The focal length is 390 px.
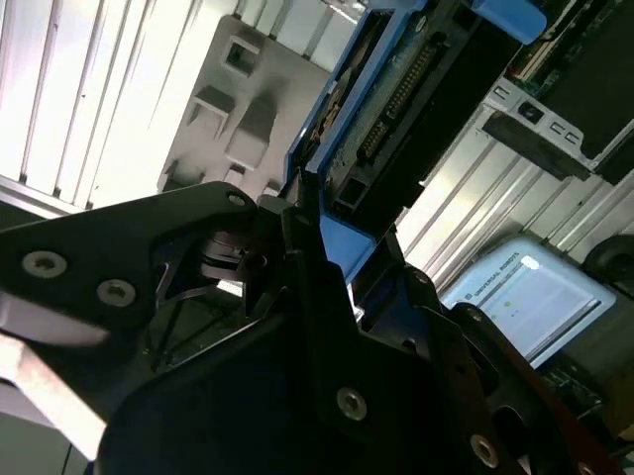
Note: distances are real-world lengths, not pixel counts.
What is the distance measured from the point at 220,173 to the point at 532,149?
32.7 centimetres

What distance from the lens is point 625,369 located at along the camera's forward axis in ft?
5.886

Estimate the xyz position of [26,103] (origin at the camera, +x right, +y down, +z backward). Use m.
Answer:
(-0.322, -0.148, -0.433)

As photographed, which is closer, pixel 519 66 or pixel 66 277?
pixel 66 277

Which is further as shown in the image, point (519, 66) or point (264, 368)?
point (519, 66)

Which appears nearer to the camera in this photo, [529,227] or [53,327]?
[53,327]

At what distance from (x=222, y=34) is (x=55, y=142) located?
23.7cm

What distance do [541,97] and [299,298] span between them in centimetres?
45.3

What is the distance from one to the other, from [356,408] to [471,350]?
0.189ft

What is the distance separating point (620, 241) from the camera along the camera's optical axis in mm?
536

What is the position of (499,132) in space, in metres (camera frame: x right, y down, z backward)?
(0.150, -0.084, -0.317)

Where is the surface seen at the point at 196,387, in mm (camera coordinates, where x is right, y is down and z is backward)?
(-19, 24, -62)

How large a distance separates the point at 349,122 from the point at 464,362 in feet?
0.310

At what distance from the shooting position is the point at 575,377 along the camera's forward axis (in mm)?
1777

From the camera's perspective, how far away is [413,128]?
118 millimetres

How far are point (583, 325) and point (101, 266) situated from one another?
0.684 meters

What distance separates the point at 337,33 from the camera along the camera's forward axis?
1.325 feet

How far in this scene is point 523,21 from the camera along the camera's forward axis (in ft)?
0.329

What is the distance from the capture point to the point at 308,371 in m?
0.067

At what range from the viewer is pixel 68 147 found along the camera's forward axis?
460 millimetres

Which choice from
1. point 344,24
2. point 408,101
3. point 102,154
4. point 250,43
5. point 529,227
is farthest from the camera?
point 529,227

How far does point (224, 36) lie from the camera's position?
398 millimetres

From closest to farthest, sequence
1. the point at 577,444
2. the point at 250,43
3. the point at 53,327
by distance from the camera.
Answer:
the point at 53,327 → the point at 577,444 → the point at 250,43
